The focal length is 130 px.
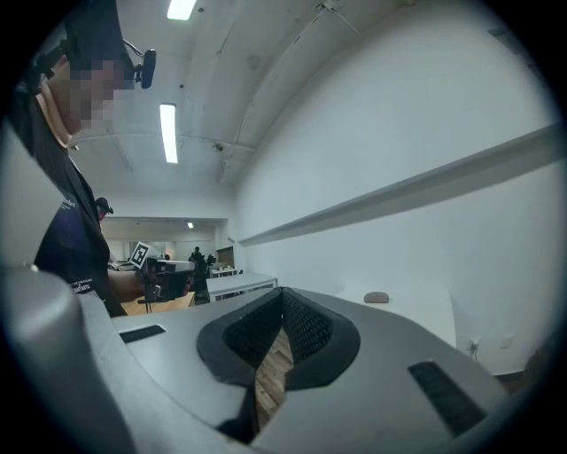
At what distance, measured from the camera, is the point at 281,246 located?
6.868ft

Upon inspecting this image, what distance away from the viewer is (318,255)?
1.465 m

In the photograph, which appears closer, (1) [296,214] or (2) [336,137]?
(2) [336,137]

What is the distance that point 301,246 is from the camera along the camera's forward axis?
67.20 inches

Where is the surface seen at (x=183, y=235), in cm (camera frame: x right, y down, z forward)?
(-556.5, 61.7, 646.3)

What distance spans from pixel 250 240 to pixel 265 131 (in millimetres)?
2396

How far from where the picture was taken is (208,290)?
1574 mm

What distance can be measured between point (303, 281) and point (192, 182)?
3.779 metres

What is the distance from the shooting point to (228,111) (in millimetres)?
1747

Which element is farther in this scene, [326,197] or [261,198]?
[261,198]

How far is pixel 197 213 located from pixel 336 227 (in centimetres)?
342.9

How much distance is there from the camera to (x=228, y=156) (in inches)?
99.18

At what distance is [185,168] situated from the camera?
2995 mm

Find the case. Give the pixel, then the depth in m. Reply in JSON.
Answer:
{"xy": [376, 299], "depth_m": 0.712}

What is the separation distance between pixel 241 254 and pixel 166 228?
5786mm

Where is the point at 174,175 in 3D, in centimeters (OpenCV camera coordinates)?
(-304.5, -137.6, 299.1)

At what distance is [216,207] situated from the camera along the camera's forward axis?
3.502 metres

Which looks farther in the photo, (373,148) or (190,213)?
(190,213)
